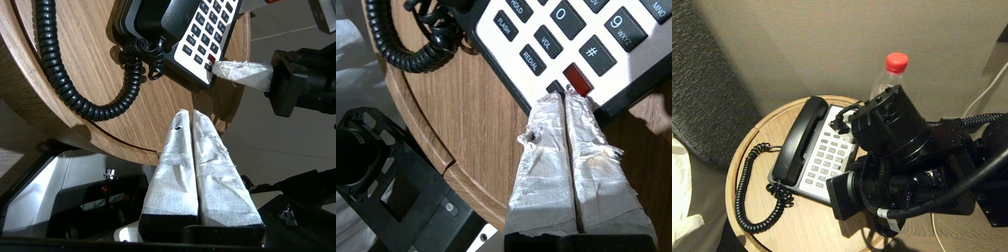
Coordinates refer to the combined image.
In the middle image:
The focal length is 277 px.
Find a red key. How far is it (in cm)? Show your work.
Location: (577, 79)
Opposite edges: (567, 67), (588, 93)
Size in pixels = √((588 − 567)² + (93 − 67)²) = 33 px
Physical size ≈ 1.5 cm
Depth = focal length × physical size / size in pixels = 277 × 1.5 / 33 = 12.6 cm
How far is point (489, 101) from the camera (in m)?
0.20
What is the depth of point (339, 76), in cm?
43.4
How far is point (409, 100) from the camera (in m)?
0.22
